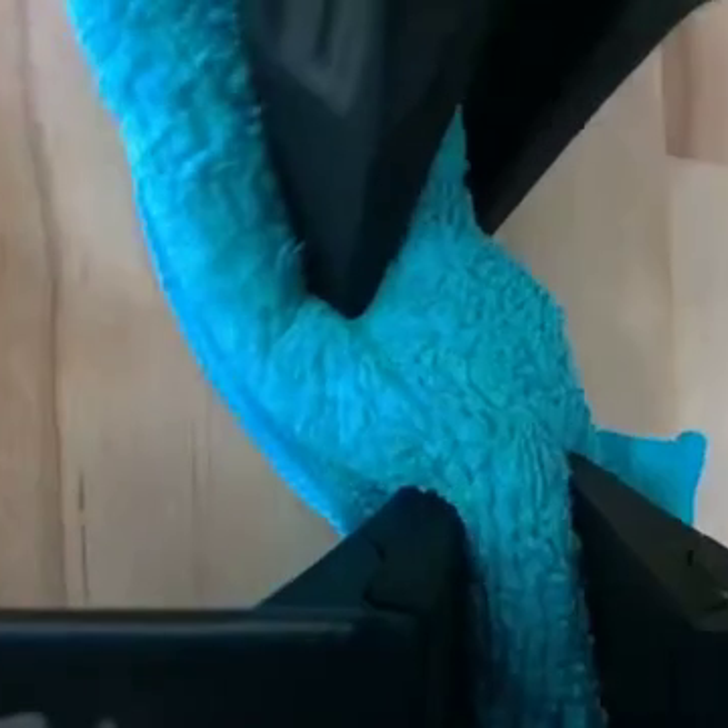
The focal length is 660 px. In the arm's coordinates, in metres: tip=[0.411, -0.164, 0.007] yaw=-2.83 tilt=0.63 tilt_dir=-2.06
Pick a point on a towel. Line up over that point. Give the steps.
Towel: at (421, 395)
Where the gripper would land: (484, 478)
Gap right in the picture: about -0.023 m
Gap up in the picture: about 0.015 m
Picture right, in the arm's axes = (cos(yaw), sin(yaw)) = (cos(-2.83), sin(-2.83)) = (-0.952, -0.307)
Picture up, in the arm's axes = (-sin(yaw), cos(yaw)) = (0.307, -0.952)
Move = gap right * picture right + gap up * picture up = -0.023 * (-0.952, -0.307) + 0.015 * (0.307, -0.952) = (0.027, -0.007) m
New position = tip + move = (0.411, -0.164) + (0.027, -0.007) = (0.438, -0.171) m
Length of the move = sqrt(0.027^2 + (-0.007)^2) = 0.028 m
Lined up before moving (within 0.02 m)? 0.028 >= 0.02, so no
